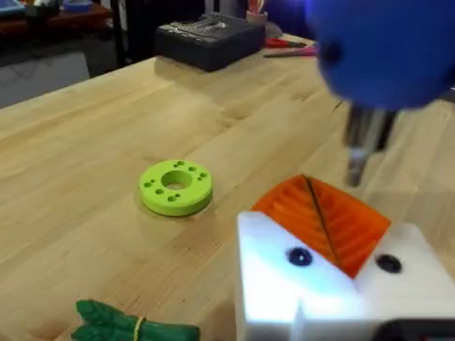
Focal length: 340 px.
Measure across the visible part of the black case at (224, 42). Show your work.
Real size ≈ 26.9 cm
Edge pixels: (155, 42), (263, 42)
Apparent size = 263 - 155 = 108 px
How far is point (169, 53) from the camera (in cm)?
78.2
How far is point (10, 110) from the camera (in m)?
0.567
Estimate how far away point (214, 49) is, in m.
0.720
